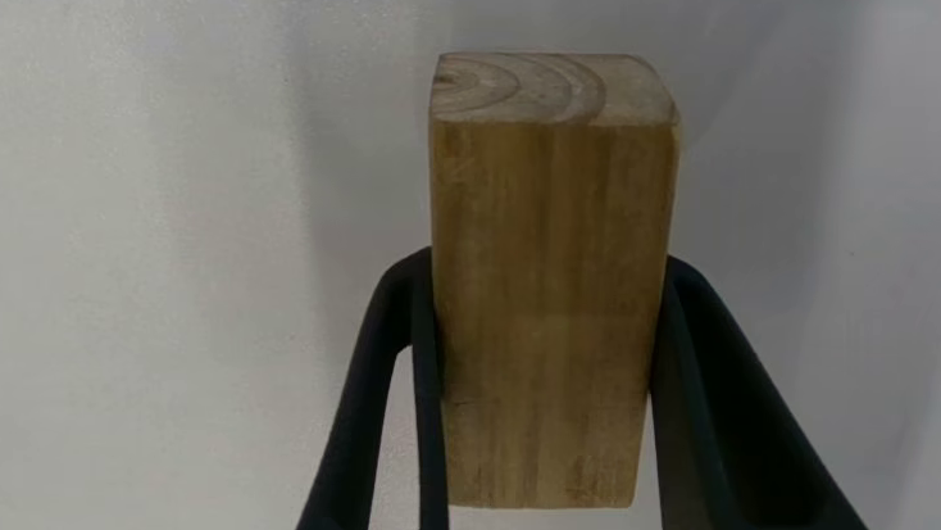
The estimated width of the arched block located at (550, 276) is 0.028 meters.
The picture puts the arched block located at (550, 276) at a depth of 0.102 meters.
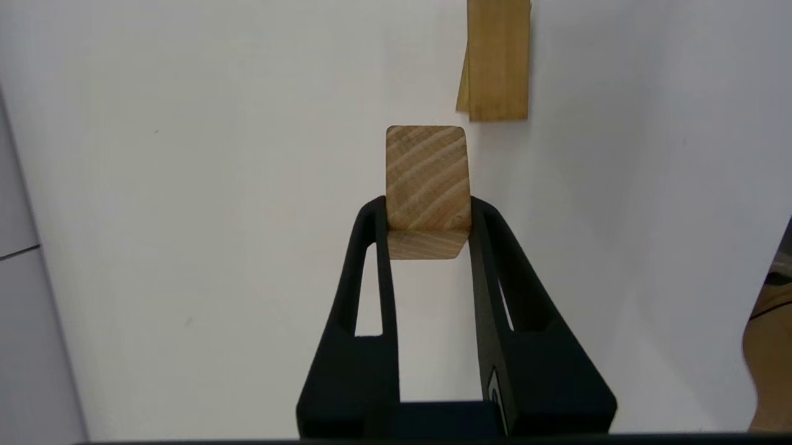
The estimated width of the triangular block located at (427, 188) is 0.024 meters.
The picture puts the triangular block located at (427, 188) at a depth of 0.116 meters.
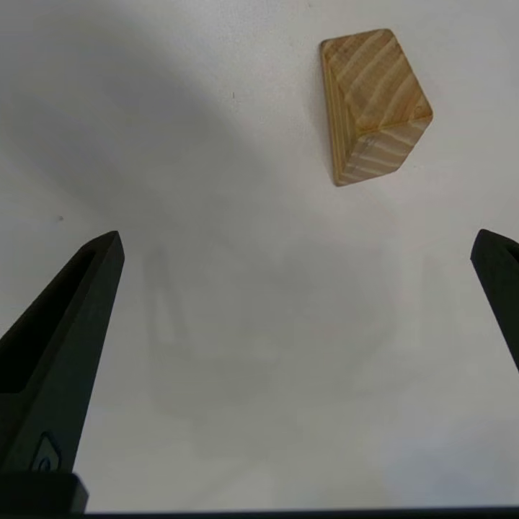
The picture puts the triangular block located at (374, 105) at a depth of 0.138 meters.
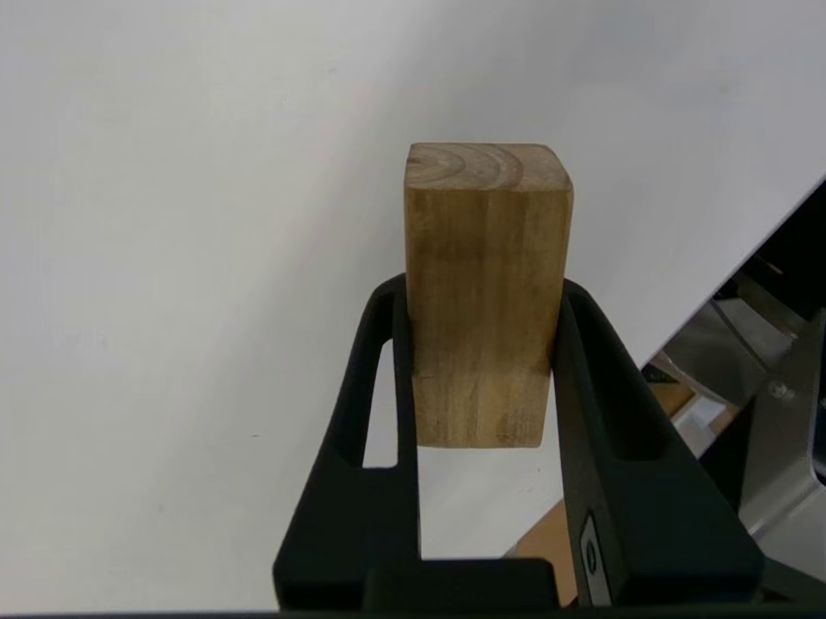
The picture puts the arched building block located at (486, 293) at a depth of 0.102 meters.
